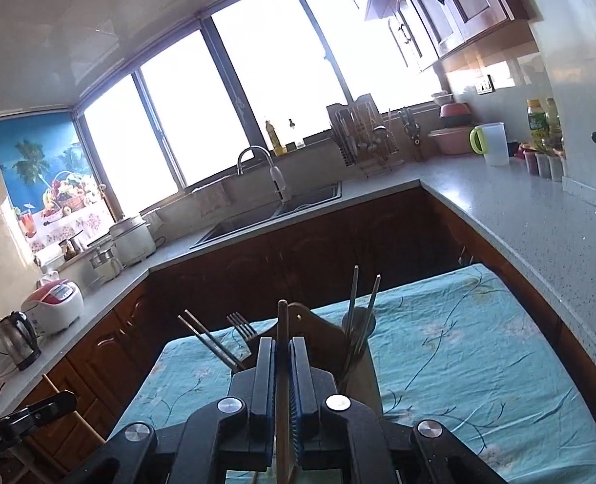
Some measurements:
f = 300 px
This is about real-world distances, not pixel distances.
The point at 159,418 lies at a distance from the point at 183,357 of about 0.19 meters.
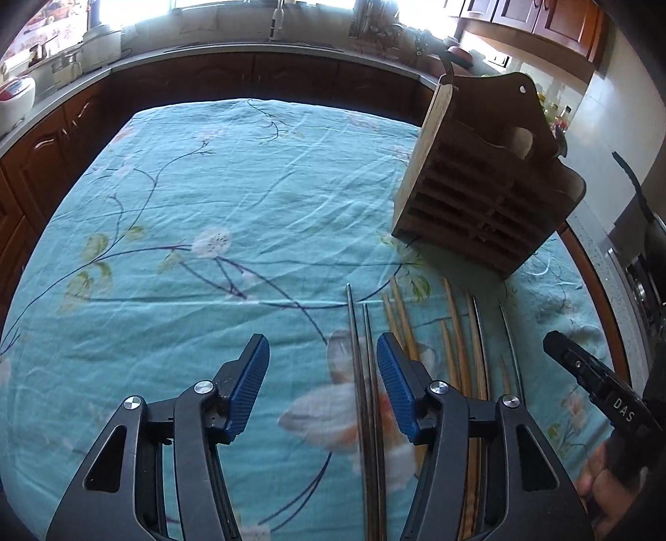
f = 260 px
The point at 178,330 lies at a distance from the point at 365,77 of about 1.15 meters.
